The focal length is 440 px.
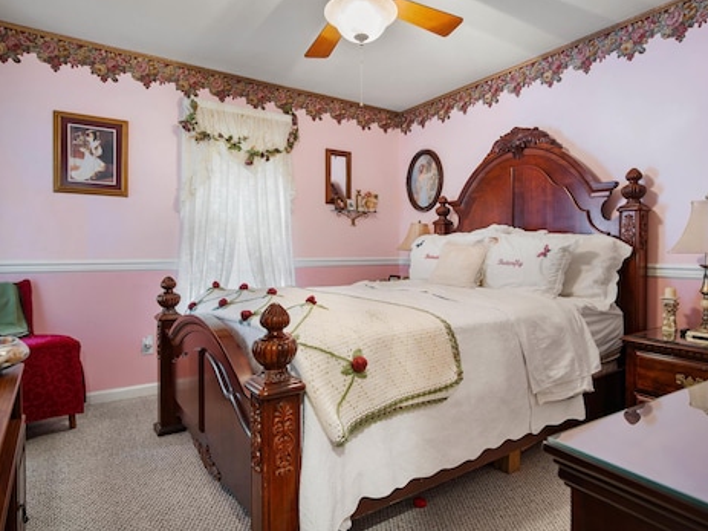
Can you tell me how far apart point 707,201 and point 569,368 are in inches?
45.1

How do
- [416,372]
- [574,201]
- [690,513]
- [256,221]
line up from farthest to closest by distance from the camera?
[256,221]
[574,201]
[416,372]
[690,513]

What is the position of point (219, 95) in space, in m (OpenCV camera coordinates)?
(-1.15, -1.46, 3.74)

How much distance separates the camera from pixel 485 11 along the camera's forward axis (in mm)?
2657

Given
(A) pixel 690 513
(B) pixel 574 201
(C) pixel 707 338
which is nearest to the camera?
(A) pixel 690 513

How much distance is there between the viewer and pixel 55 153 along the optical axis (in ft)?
10.4

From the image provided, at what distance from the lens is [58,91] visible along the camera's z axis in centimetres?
316

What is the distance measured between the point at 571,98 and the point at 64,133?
12.2ft

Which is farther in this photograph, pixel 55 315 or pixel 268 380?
pixel 55 315

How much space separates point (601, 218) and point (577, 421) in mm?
1365

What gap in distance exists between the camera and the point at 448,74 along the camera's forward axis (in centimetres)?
368

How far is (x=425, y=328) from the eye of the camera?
181cm

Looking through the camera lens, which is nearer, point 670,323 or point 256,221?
point 670,323

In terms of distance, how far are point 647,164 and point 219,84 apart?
3312mm

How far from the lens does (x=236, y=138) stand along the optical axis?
372 centimetres

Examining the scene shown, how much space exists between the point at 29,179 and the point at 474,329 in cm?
317

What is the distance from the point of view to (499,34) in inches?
117

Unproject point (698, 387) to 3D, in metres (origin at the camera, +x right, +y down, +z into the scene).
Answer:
(0.73, 0.26, 0.92)

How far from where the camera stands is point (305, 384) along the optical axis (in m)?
1.45

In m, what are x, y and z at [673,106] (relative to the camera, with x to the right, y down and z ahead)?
(1.96, -0.97, 2.59)

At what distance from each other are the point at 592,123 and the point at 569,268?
3.61 feet

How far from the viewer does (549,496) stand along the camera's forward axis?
2059 millimetres

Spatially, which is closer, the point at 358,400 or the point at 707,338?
the point at 358,400
